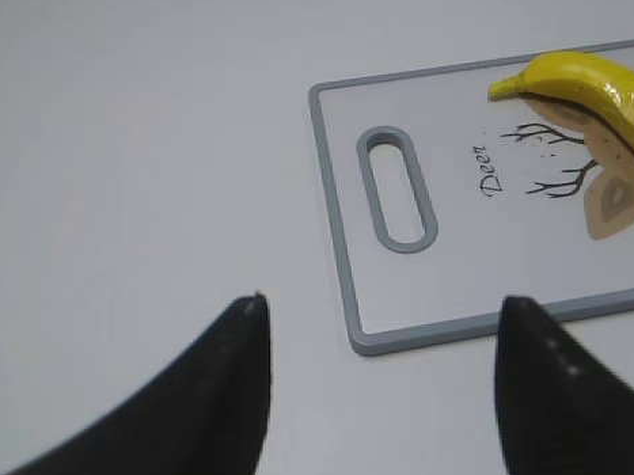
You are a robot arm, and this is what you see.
Query: How much left-right adjustment before the fingers are lined up with the banana at (593,82), in m? Use a full sentence.
Result: The arm's lateral step to align the jaws with the banana at (593,82) is 0.152 metres to the right.
Query: In gripper-forward terms, how far away is the banana at (593,82) from the tips, in m? Use a full sentence.
Result: The gripper's remaining advance to be level with the banana at (593,82) is 0.359 metres.
